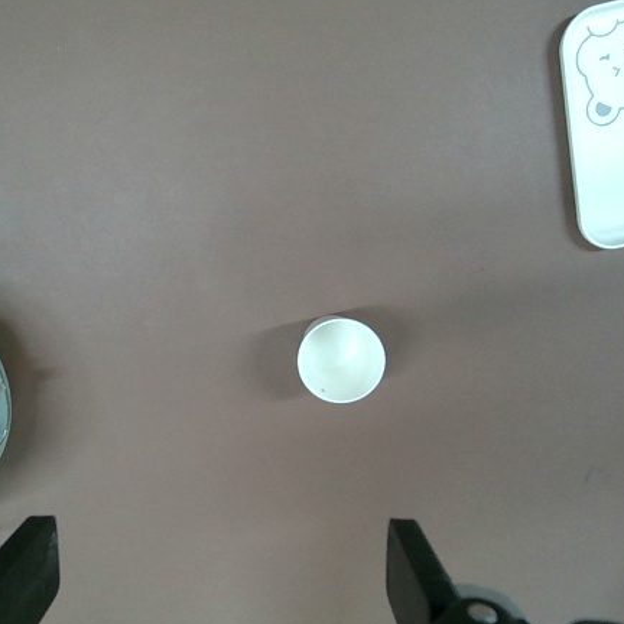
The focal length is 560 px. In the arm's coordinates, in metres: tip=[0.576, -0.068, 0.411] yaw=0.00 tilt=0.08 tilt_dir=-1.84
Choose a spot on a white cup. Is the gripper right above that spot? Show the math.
White cup: at (341, 353)
Spot straight below the gripper: (256, 329)
Offset right in the picture ≈ 0.084 m
Offset up in the picture ≈ -0.021 m
Picture right, in the arm's axes = (cos(yaw), sin(yaw)) = (cos(0.00), sin(0.00)) = (1.000, 0.000)
Picture up, in the arm's axes = (-sin(yaw), cos(yaw)) = (0.000, 1.000)
Move = offset right * picture right + offset up * picture up = 0.084 * (1.000, 0.000) + (-0.021) * (0.000, 1.000) = (0.084, -0.021) m
Goal = tip + move = (0.576, -0.068) + (0.084, -0.021) = (0.660, -0.089) m
Length of the move = sqrt(0.084^2 + (-0.021)^2) = 0.087 m
Lined up (within 0.02 m)? 0.087 >= 0.02, so no
